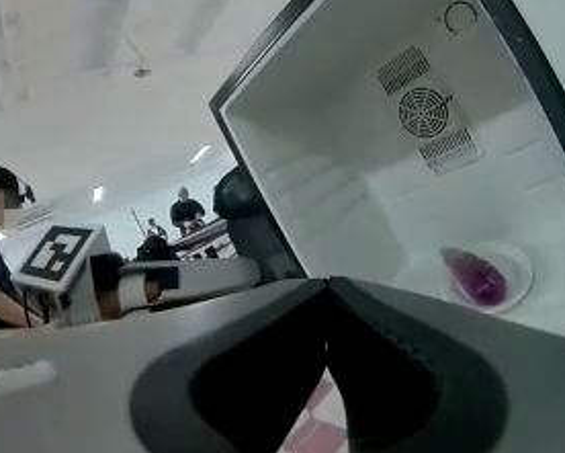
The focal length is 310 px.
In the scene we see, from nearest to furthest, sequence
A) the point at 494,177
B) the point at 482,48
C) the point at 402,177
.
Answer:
the point at 482,48 < the point at 494,177 < the point at 402,177

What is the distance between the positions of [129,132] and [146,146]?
19.12 inches

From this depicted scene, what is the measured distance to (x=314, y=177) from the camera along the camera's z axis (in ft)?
1.72

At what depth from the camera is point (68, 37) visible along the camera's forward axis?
115.29 inches

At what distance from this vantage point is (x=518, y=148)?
35.9cm

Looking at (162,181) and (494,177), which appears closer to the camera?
(494,177)

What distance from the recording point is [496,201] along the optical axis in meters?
0.42

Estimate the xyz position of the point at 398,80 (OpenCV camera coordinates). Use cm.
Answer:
(18.6, -22.9, 43.7)

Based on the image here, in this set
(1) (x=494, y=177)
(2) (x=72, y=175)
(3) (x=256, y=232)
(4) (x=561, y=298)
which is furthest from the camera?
(2) (x=72, y=175)

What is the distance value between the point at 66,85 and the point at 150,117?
4.798 ft

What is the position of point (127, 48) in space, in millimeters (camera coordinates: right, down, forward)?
(-2106, -2162, 3443)

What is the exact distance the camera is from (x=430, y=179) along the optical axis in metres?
0.49

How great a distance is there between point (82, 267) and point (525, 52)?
0.33 metres

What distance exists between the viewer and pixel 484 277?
0.37 meters

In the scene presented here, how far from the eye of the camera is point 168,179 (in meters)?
5.74

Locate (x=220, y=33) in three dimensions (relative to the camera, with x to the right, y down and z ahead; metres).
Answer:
(-0.977, -2.649, 3.826)

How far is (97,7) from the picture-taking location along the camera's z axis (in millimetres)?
2686

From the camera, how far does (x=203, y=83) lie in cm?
443.3

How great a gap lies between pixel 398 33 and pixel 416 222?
343 mm

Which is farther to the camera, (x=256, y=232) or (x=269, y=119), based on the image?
(x=256, y=232)

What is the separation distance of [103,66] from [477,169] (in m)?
4.56

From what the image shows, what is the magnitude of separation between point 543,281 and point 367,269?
28.7 centimetres

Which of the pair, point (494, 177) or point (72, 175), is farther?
point (72, 175)
